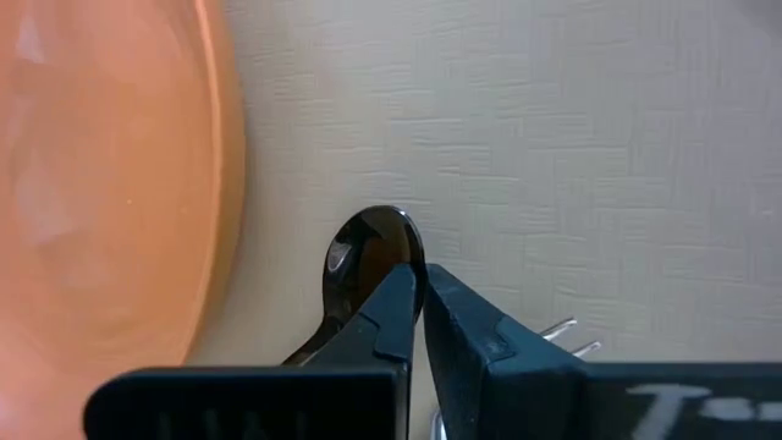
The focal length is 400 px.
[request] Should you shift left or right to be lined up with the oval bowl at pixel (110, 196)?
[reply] Left
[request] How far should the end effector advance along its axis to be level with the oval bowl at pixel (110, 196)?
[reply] 6.3 centimeters
